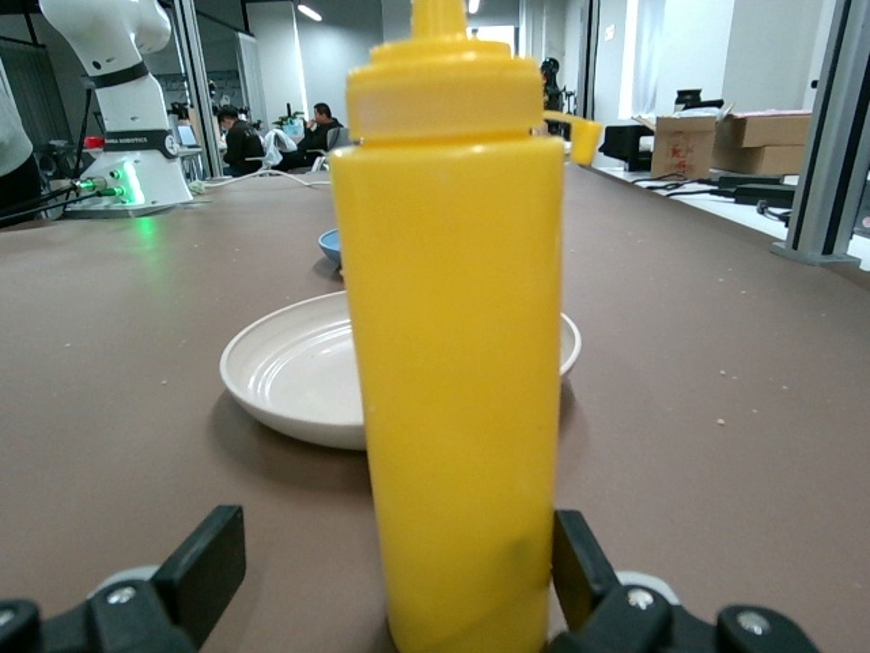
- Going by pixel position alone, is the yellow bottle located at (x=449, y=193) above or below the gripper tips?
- Above
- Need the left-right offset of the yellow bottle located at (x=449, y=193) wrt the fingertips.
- Right by 0.012 m
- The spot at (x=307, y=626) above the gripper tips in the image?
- No
